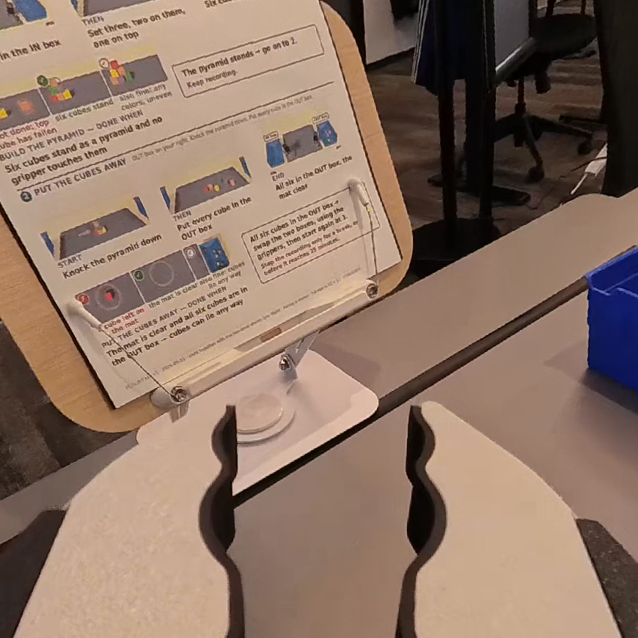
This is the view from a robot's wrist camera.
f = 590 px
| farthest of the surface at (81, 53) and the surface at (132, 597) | the surface at (81, 53) |
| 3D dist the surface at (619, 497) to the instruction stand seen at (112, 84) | 0.480 metres |
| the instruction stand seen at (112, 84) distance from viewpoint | 0.440 metres |
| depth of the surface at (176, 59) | 0.463 metres |
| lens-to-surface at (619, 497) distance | 0.451 metres |
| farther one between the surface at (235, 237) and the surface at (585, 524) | the surface at (235, 237) |
